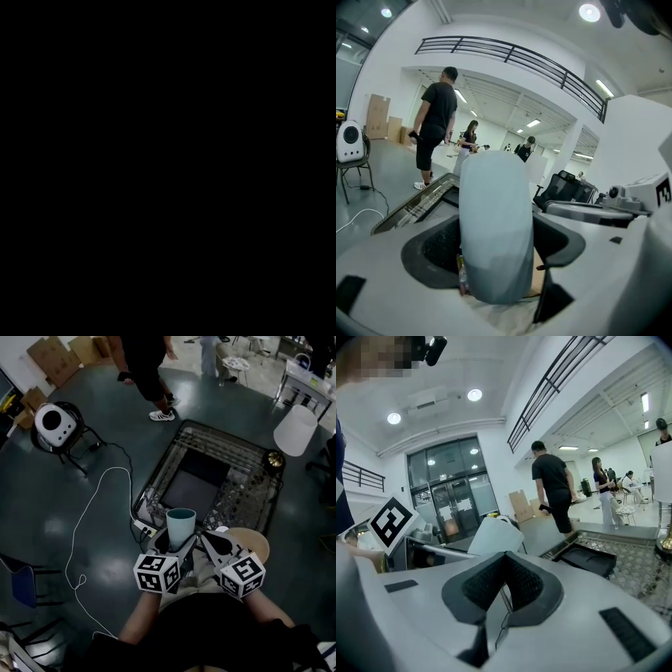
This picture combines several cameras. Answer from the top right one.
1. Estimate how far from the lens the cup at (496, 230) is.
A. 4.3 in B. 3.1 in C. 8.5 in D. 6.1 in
B
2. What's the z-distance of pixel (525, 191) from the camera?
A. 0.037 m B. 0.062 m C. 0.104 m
C
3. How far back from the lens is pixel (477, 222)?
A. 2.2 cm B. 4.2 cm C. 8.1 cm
C
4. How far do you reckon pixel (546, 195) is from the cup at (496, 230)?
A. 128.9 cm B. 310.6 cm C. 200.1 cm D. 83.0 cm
C
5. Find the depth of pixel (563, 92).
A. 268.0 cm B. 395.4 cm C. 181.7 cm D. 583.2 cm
C
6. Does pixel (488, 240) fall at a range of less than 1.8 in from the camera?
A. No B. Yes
A
